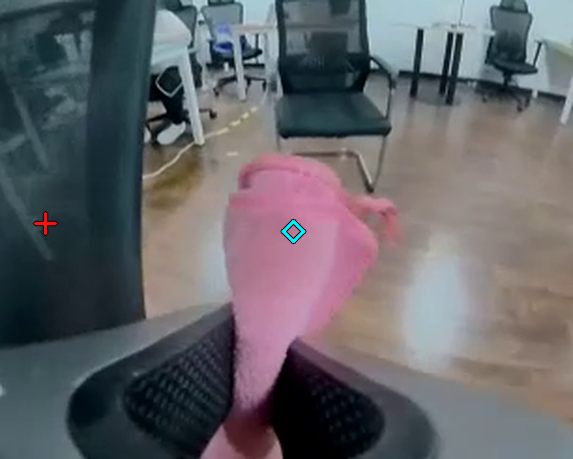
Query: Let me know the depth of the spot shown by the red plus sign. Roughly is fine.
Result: 10 centimeters
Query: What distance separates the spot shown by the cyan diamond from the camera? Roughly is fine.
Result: 9 centimeters
